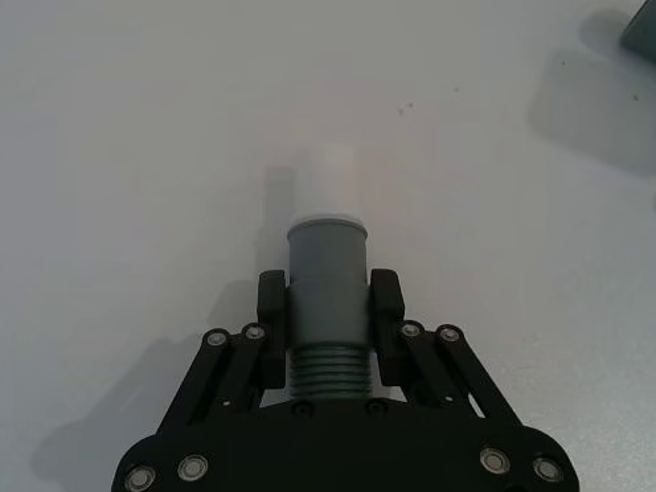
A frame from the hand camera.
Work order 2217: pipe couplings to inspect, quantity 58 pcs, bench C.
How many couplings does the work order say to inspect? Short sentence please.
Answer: The work order says to inspect 58 pcs.
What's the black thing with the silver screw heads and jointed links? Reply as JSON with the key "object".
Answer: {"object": "robot gripper"}
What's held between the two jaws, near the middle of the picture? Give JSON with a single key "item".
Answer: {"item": "grey cylindrical part with a ribbed lower end"}
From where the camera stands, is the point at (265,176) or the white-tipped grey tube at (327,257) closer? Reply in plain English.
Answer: The white-tipped grey tube at (327,257) sits closer.
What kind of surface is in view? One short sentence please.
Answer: It's a plain, pale surface with a few small dark specks.
